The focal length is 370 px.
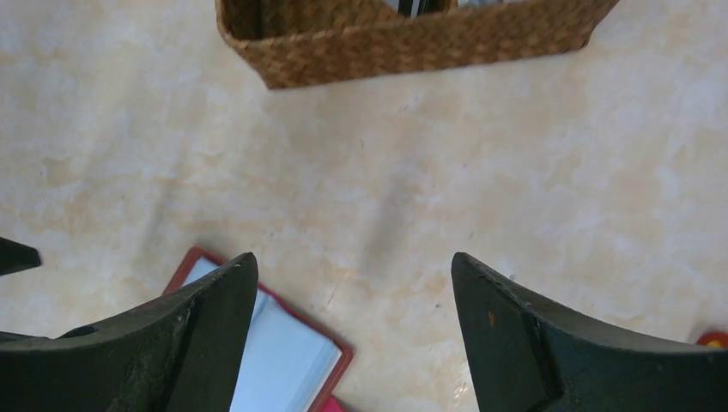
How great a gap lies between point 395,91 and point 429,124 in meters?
0.039

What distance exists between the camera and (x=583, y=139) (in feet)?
0.923

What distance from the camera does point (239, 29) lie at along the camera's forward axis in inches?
10.66

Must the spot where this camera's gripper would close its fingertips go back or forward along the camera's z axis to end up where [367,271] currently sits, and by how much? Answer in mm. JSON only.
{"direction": "forward", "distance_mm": 147}

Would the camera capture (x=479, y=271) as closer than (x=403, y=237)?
Yes

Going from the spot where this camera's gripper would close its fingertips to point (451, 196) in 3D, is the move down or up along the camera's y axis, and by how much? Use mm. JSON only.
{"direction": "up", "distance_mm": 30}

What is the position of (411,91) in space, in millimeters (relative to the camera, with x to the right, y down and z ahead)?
(38, -95, 300)

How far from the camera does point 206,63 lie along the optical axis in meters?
0.323

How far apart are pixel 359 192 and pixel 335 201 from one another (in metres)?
0.021

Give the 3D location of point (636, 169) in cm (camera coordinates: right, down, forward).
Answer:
(20.4, -2.9, 27.5)

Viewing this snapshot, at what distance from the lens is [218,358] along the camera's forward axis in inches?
4.21

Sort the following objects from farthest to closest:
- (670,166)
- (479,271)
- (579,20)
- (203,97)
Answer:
(203,97)
(670,166)
(579,20)
(479,271)

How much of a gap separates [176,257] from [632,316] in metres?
0.363

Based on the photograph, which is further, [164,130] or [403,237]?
[164,130]

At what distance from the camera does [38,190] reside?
1.106 ft

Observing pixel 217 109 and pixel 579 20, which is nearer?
pixel 579 20

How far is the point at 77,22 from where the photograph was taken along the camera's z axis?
1.122 ft

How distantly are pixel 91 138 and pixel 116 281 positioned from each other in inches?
5.19

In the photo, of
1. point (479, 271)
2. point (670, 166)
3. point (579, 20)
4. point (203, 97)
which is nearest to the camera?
point (479, 271)

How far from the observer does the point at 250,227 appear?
0.310 metres

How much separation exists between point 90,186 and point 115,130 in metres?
0.056

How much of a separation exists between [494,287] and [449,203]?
19.0 centimetres

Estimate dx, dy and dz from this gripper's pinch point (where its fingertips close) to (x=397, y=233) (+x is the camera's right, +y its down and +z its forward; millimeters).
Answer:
(30, -1, 146)

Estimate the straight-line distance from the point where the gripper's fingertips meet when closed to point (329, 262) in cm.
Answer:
15.5

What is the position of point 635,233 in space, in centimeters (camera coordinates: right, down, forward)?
(20.2, 1.9, 27.3)

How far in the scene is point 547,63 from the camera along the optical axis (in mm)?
288

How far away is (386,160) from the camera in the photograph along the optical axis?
0.299 m
